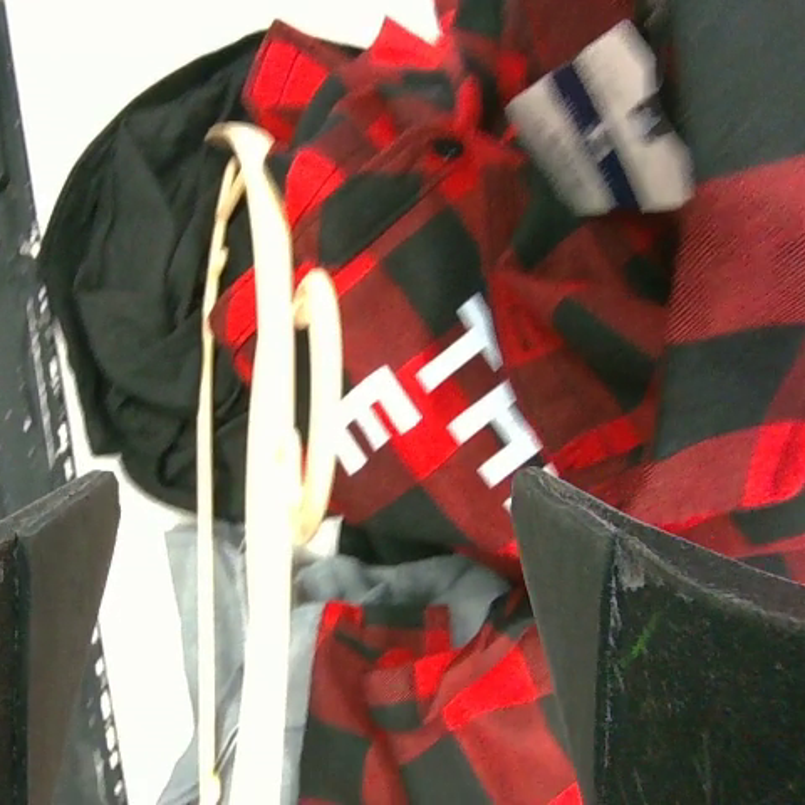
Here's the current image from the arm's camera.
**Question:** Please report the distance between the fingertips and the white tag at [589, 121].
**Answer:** ~143 mm.

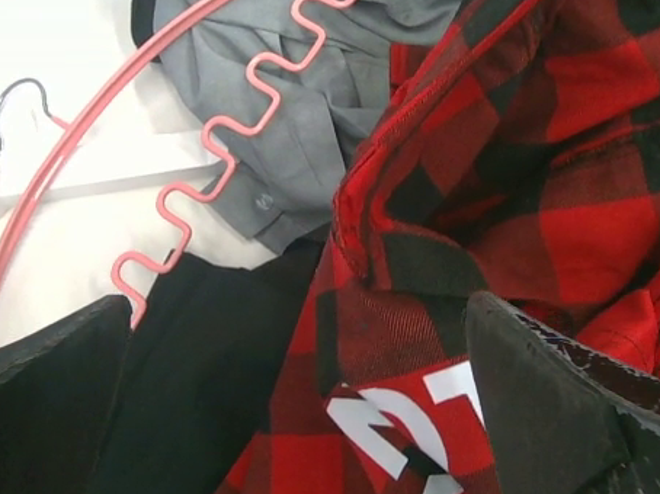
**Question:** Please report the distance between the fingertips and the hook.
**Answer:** ~343 mm.

